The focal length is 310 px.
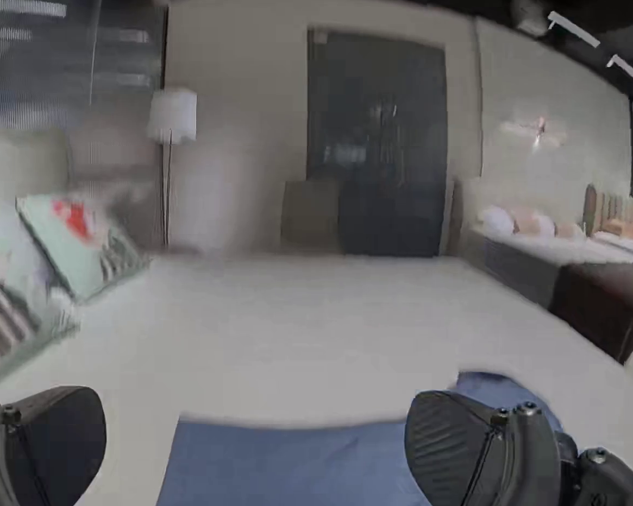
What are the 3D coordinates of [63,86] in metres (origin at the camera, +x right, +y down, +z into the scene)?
(-1.271, -0.893, 1.064)

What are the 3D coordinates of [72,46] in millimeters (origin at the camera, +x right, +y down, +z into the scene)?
(-1273, -1159, 1057)

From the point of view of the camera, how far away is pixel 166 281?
0.968 metres

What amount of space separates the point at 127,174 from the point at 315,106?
5.760 ft

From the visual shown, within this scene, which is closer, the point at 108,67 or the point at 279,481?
the point at 279,481

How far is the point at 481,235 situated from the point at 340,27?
2.348m

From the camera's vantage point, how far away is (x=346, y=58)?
2581mm

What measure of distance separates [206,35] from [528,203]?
3.717 m

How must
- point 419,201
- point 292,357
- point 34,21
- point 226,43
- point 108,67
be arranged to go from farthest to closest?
point 419,201
point 226,43
point 108,67
point 34,21
point 292,357

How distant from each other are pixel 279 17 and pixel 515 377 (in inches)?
125.99

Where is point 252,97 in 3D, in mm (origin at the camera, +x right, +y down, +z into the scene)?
(-545, -1431, 2561)

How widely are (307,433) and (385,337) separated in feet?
1.197

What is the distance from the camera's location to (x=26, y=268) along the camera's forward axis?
0.505 meters

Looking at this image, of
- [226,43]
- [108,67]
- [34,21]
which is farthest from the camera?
[226,43]

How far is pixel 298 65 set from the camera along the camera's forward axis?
254.7 cm

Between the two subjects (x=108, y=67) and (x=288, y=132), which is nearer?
(x=108, y=67)

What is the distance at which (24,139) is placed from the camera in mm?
810

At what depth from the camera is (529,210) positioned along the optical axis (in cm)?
277.4

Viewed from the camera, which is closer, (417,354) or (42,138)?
(417,354)

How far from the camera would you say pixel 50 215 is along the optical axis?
2.336 ft

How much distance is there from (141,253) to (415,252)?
2.689 metres

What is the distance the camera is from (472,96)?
281.1 cm

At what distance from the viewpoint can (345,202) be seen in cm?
292.8
